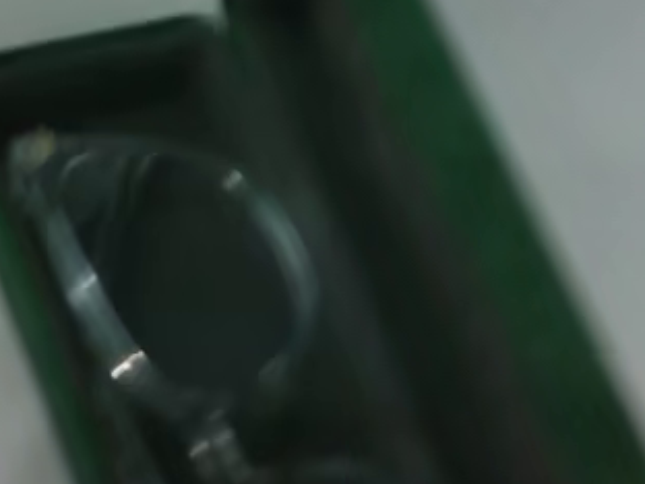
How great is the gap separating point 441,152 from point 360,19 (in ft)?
0.086

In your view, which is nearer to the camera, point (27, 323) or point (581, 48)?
point (27, 323)

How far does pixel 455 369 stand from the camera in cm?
22.5

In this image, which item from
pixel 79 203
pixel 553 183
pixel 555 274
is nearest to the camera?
pixel 555 274

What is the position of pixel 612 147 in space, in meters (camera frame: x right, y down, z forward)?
(0.075, -0.024, 0.328)

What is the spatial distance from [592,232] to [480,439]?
4.08 inches

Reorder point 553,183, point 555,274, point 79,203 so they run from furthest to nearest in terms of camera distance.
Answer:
point 553,183 → point 79,203 → point 555,274

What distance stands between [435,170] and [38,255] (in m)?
0.081

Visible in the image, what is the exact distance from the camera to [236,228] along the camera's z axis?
0.259 meters

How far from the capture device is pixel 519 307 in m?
0.204

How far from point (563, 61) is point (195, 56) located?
0.111 m

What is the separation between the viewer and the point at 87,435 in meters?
0.230

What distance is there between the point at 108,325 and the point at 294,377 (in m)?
0.040

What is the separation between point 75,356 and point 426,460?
73mm

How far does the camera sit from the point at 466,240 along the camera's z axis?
8.08 inches

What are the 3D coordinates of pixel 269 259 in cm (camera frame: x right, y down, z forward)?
(-1.1, 0.4, 25.9)

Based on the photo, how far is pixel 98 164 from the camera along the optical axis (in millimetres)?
250

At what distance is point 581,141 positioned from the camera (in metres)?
0.324

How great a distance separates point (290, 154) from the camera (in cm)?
26.1

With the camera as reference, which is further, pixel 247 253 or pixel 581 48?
pixel 581 48

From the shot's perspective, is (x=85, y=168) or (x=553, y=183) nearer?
(x=85, y=168)

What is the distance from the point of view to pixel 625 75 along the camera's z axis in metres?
0.340

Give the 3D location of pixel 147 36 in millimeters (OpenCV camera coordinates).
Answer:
(-38, -44, 266)
